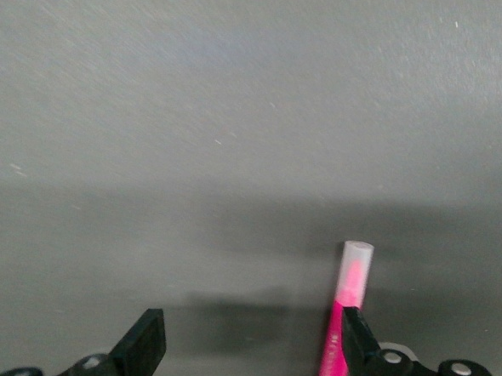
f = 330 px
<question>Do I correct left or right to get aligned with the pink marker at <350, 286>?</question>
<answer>right</answer>
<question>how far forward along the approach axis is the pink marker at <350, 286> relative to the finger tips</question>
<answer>approx. 2.4 centimetres</answer>
